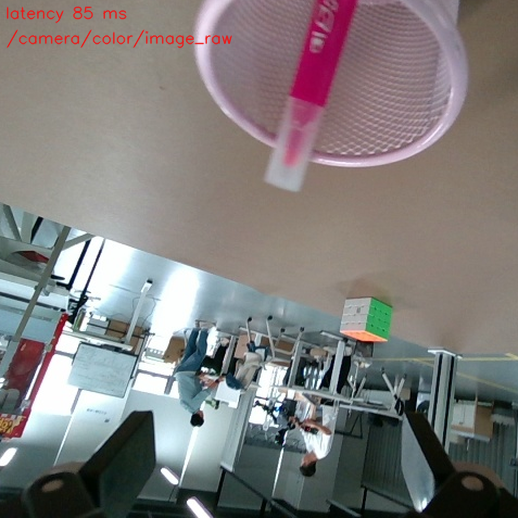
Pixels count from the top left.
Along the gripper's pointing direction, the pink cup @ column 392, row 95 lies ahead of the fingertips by 19 mm.
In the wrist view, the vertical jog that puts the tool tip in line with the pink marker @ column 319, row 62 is 137 mm up.
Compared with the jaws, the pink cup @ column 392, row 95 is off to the right.
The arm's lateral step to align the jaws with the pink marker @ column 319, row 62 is 15 mm right.
